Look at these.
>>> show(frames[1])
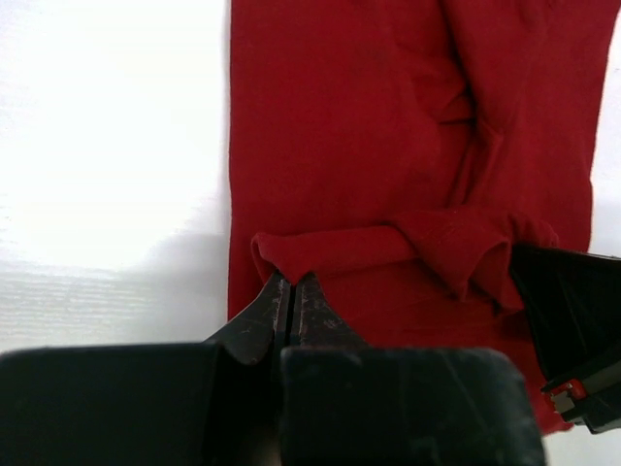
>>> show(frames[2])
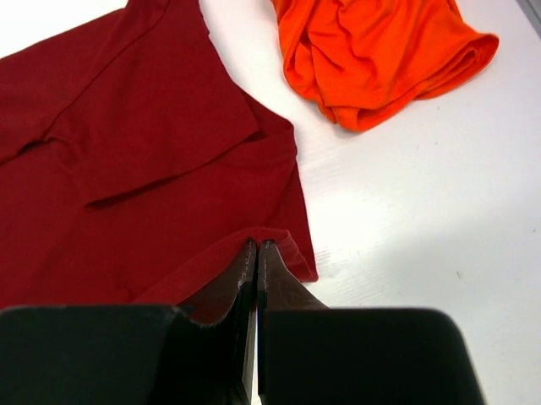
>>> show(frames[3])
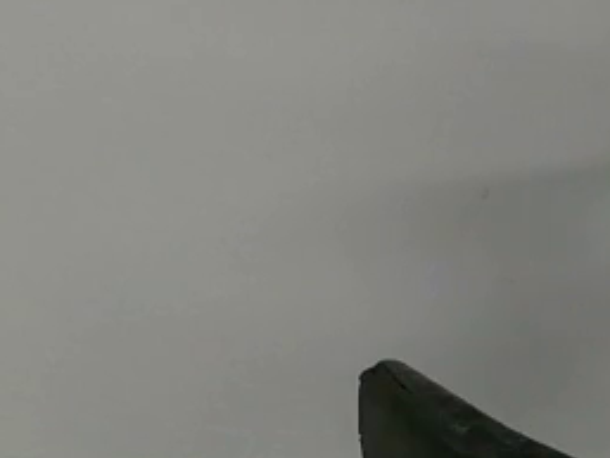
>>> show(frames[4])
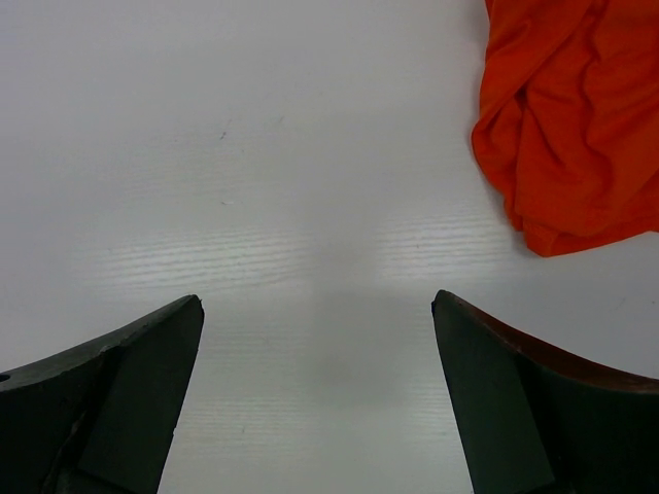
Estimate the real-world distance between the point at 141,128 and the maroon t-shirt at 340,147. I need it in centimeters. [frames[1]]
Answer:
9.5 centimeters
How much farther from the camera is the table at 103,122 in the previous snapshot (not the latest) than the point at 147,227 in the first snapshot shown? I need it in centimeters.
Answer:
30.3 centimeters
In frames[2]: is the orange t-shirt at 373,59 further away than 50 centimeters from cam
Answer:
No
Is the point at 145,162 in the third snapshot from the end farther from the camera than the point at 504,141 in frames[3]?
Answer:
No
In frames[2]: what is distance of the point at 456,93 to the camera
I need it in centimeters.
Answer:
33.8 centimeters
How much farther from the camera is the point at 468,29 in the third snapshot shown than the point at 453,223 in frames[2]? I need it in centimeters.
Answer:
25.8 centimeters
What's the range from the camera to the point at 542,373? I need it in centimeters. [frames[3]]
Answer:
46.6 centimeters
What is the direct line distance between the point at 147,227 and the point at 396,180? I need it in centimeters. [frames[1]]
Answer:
12.6 centimeters
